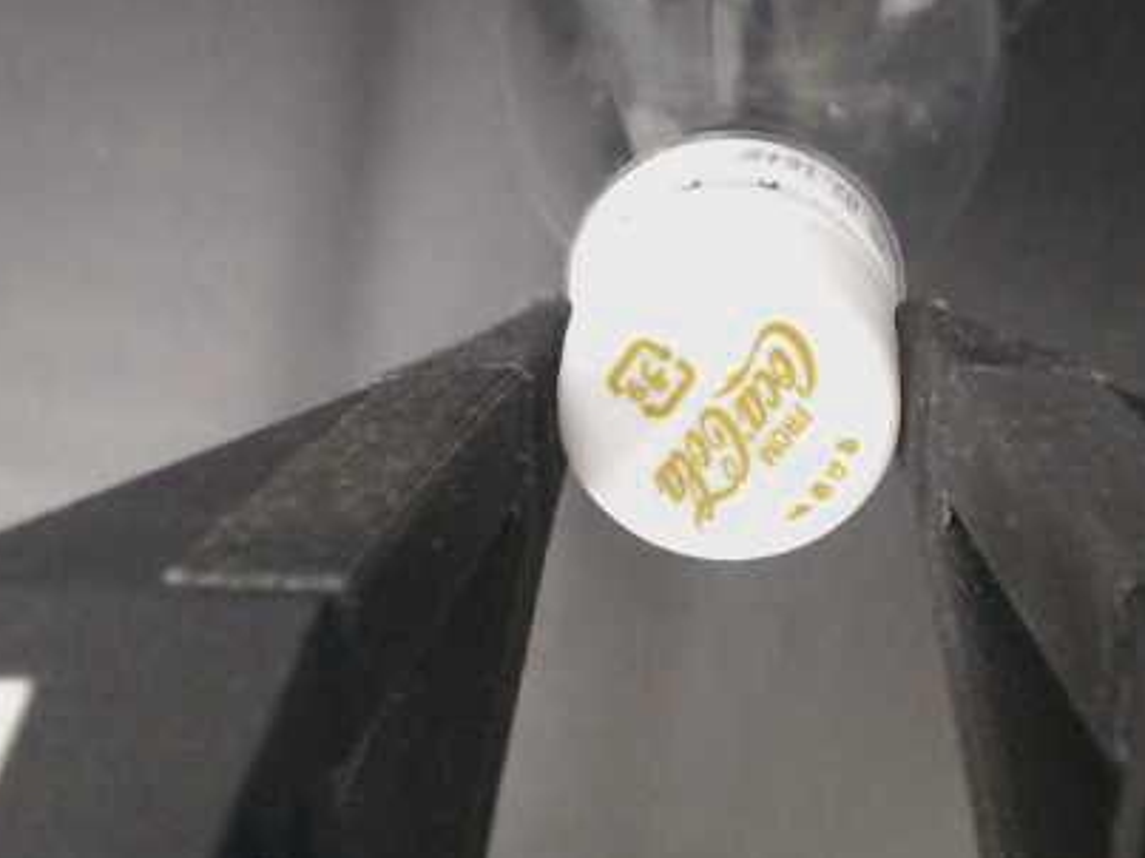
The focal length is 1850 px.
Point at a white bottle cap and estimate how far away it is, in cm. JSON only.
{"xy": [737, 274], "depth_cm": 14.9}
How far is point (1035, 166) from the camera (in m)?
0.359
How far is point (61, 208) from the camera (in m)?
0.382
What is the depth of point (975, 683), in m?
0.132
